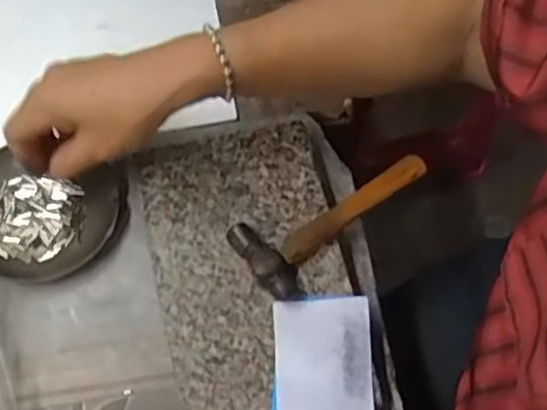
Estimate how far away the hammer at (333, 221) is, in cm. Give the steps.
Edges: (228, 243), (427, 165)
Physical size across the view ≈ 15.2 cm
Apparent size = √((427 − 228)² + (243 − 165)²) = 214 px
Focal length ≈ 650 px
Depth = focal length × physical size ÷ apparent size = 650 × 15.2 ÷ 214 = 46.2 cm
